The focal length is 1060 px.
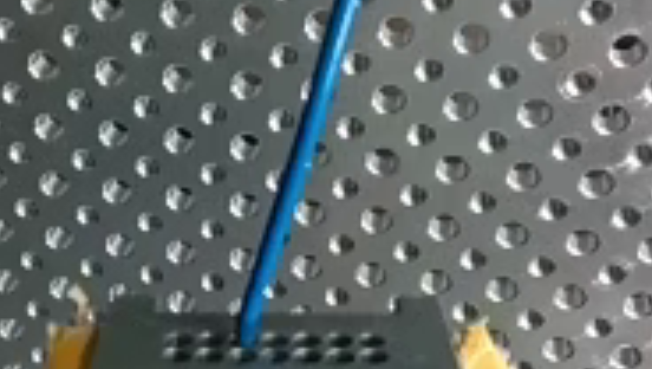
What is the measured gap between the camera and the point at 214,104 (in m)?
0.312

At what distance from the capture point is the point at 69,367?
12.3 centimetres

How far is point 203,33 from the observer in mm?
296

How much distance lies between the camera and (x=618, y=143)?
0.986ft

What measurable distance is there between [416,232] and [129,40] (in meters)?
0.102

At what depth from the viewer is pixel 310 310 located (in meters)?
0.341

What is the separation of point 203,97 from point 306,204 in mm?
46

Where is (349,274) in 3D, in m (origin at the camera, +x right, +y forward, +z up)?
(0.007, 0.332, -0.028)

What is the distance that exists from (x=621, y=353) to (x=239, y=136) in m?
0.138

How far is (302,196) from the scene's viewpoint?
32.0 cm

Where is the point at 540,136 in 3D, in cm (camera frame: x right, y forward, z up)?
(6.0, 30.2, 1.3)

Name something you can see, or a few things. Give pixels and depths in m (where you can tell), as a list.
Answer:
- blue cable [327,65]
- dark connector [274,360]: 0.118 m

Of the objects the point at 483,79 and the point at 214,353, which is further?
the point at 483,79

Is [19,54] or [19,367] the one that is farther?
[19,367]

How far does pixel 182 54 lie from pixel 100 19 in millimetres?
25

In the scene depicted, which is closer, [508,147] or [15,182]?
[508,147]

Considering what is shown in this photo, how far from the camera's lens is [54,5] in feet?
0.971

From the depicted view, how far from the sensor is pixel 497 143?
30.8cm
